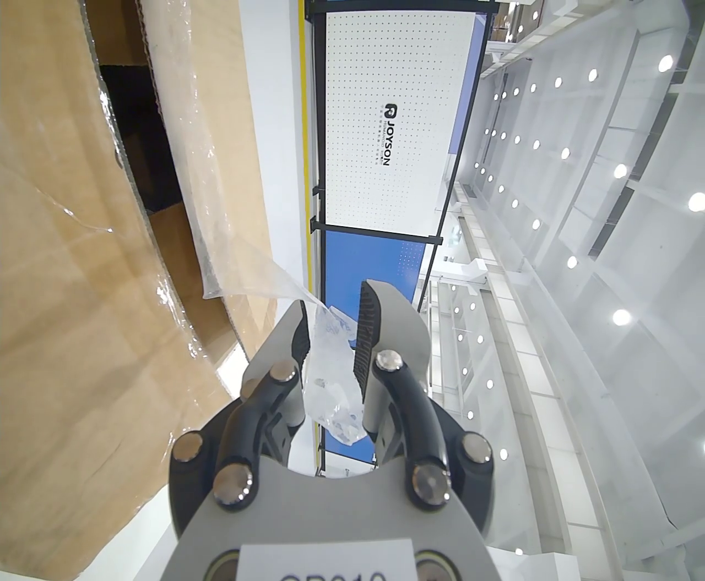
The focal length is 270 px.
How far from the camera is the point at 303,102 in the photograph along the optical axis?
6.061 feet

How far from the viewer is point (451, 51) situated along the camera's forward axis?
5.169 ft

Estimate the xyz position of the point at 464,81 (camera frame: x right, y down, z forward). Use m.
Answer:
(0.784, -1.391, 1.657)

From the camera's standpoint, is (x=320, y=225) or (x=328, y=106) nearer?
(x=328, y=106)

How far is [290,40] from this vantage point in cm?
154.9

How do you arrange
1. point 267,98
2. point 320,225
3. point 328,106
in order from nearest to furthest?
point 267,98, point 328,106, point 320,225

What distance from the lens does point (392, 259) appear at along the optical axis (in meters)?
2.49

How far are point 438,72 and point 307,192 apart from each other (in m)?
1.25

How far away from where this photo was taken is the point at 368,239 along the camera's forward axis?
245.2 centimetres

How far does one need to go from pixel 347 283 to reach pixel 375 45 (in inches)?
74.92

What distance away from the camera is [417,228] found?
2285mm

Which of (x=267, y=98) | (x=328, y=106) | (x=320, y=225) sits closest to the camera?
(x=267, y=98)

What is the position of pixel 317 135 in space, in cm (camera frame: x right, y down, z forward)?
(-22.1, -129.9, 216.3)

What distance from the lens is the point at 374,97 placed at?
6.033 feet

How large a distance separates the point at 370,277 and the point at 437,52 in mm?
1775

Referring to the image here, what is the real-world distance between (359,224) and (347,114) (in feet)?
2.82

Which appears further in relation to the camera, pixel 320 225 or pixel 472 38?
pixel 320 225

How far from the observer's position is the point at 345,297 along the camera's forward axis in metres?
2.84

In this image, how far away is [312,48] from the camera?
5.947ft

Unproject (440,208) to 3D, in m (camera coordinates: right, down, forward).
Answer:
(0.782, -0.679, 2.150)

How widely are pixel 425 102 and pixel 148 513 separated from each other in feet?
7.58

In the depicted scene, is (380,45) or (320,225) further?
(320,225)

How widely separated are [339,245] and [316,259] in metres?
0.28
